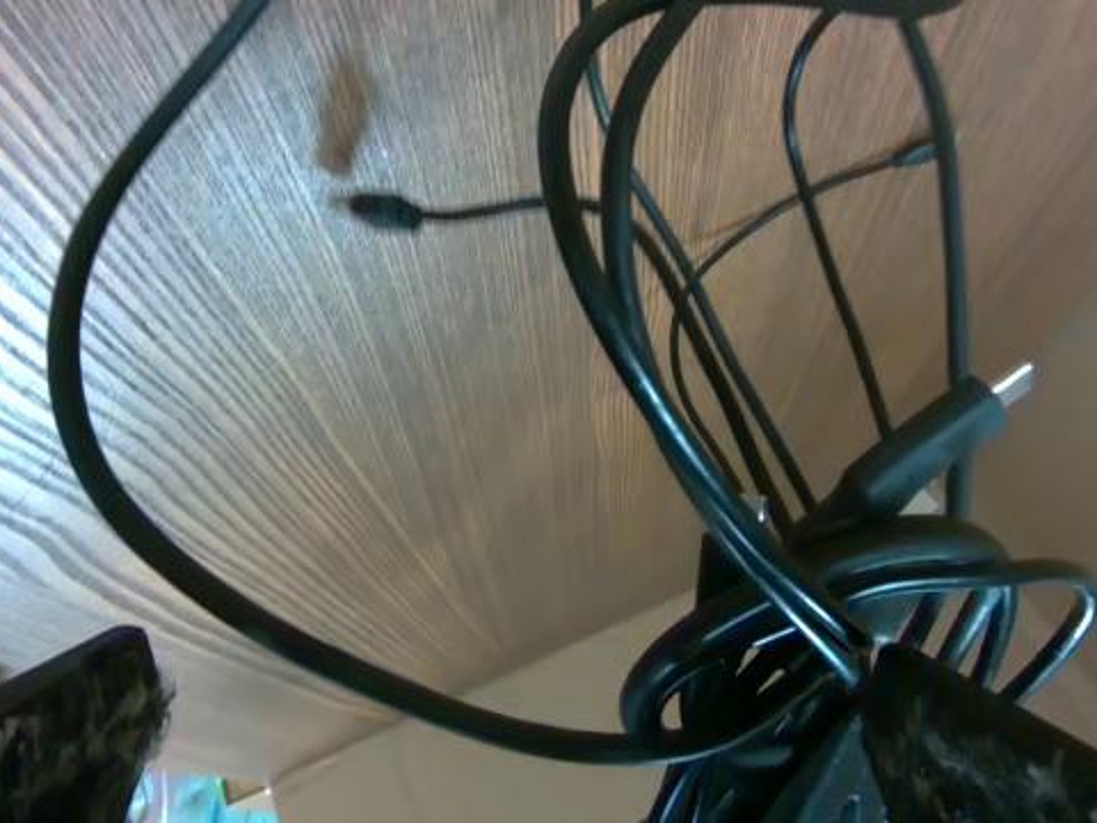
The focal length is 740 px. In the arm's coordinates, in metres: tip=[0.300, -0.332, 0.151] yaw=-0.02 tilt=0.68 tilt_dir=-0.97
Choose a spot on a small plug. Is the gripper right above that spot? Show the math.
Small plug: pixel (385, 209)
Spot straight below the gripper: (234, 38)
Error right in the picture ~ 0.028 m
Error up in the picture ~ -0.062 m
Picture right, in the arm's axes = (cos(yaw), sin(yaw)) = (cos(-0.02), sin(-0.02)) = (1.000, -0.020)
Picture up, in the arm's axes = (-sin(yaw), cos(yaw)) = (0.020, 1.000)
Move = error right * picture right + error up * picture up = 0.028 * (1.000, -0.020) + (-0.062) * (0.020, 1.000) = (0.027, -0.063) m
Goal = tip + move = (0.300, -0.332) + (0.027, -0.063) = (0.327, -0.395) m
Length of the move = sqrt(0.027**2 + (-0.063)**2) = 0.069 m
Lined up (within 0.02 m)? 0.069 >= 0.02, so no
